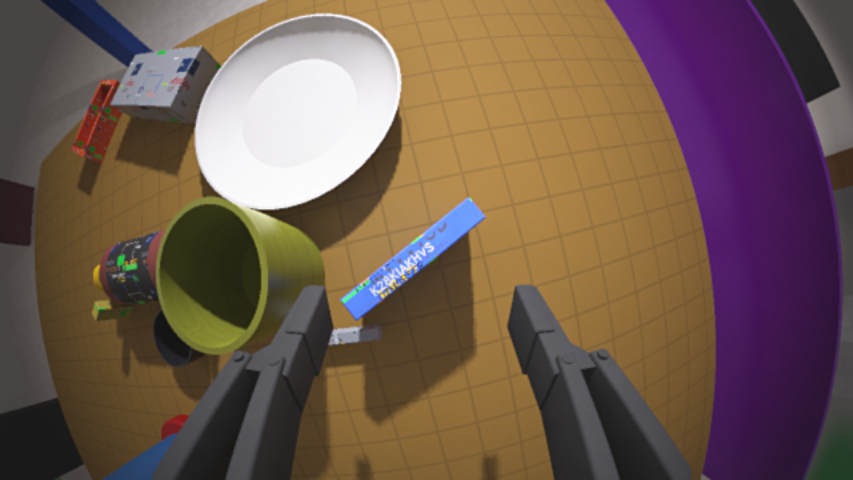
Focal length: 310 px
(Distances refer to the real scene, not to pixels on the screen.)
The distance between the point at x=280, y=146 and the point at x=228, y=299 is 14 cm.
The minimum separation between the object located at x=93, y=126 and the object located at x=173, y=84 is 4 cm.
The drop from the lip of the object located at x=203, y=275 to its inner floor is 10 cm.
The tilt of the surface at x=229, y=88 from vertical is 59°.
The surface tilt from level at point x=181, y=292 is 89°.
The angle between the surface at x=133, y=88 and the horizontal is 0°.
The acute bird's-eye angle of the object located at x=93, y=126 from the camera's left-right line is 72°.
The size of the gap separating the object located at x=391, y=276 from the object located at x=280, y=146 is 7 cm.
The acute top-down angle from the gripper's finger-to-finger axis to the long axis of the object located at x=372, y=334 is 9°.
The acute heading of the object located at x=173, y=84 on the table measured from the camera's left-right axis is 15°.
